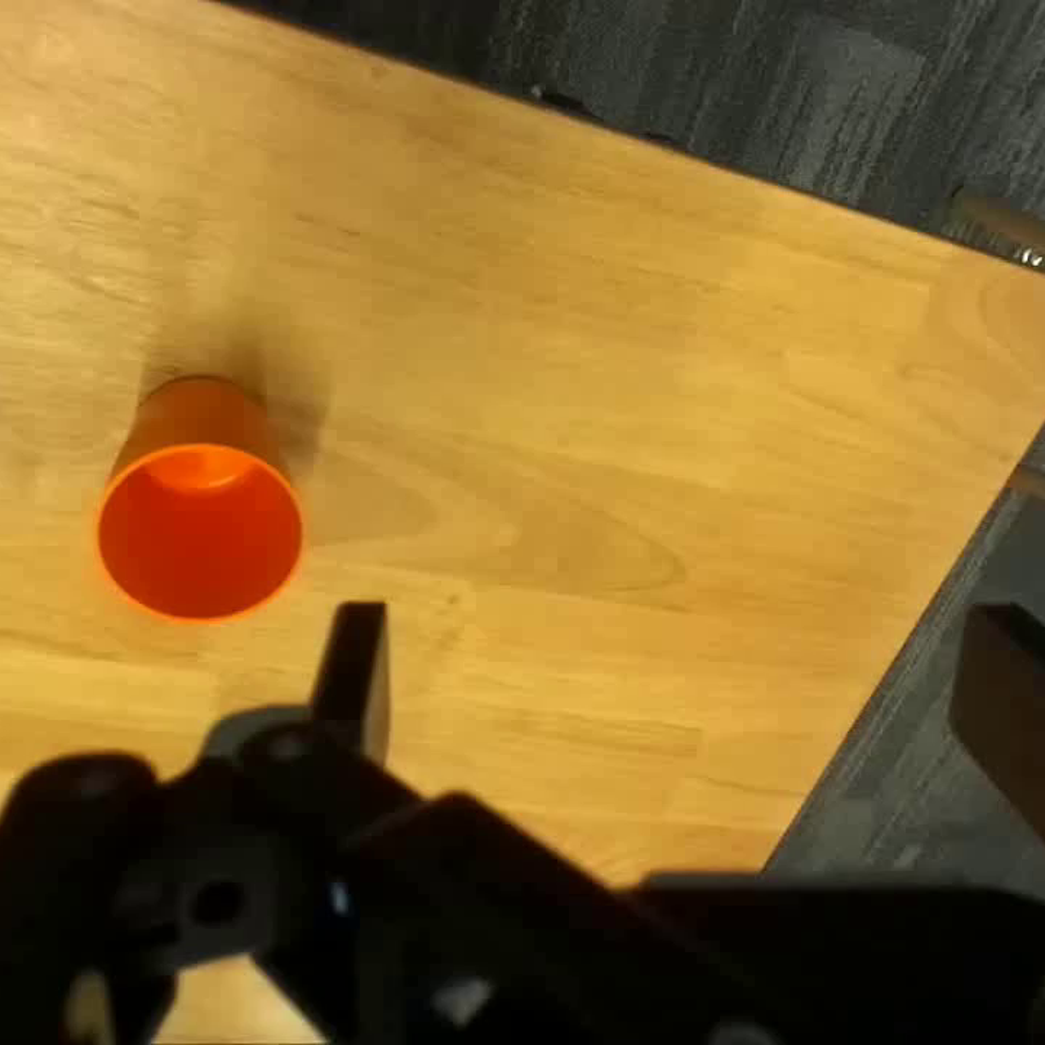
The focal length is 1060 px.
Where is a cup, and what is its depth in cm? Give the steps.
Location: (201, 530)
Edge pixels: (177, 619), (239, 383)
Size in the image = sqrt((239 - 177)^2 + (619 - 383)^2) = 244 px
True size ≈ 10.1 cm
Distance = focal length * true size / size in the image = 1060 * 10.1 / 244 = 43.9 cm
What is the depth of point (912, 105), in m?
1.220
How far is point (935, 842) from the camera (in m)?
2.033
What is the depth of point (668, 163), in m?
0.438
